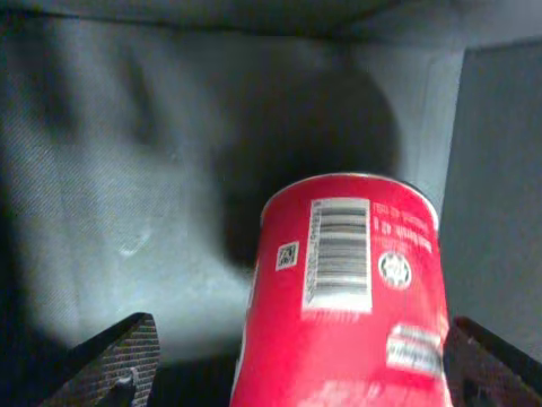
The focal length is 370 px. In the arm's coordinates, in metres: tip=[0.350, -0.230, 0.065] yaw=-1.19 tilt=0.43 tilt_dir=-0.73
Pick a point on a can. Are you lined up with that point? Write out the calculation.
Can: at (347, 327)
Spot straight below the gripper: (295, 333)
Offset right in the picture ≈ 0.011 m
Offset up in the picture ≈ 0.003 m
Picture right, in the arm's axes = (cos(yaw), sin(yaw)) = (cos(-1.19), sin(-1.19)) = (0.372, -0.928)
Picture up, in the arm's axes = (-sin(yaw), cos(yaw)) = (0.928, 0.372)
Move = offset right × picture right + offset up × picture up = 0.011 × (0.372, -0.928) + 0.003 × (0.928, 0.372) = (0.007, -0.009) m
Goal = tip + move = (0.350, -0.230) + (0.007, -0.009) = (0.357, -0.239) m
Length of the move = √(0.007² + (-0.009)²) = 0.011 m
Lined up (within 0.02 m)? 0.011 < 0.02, so yes
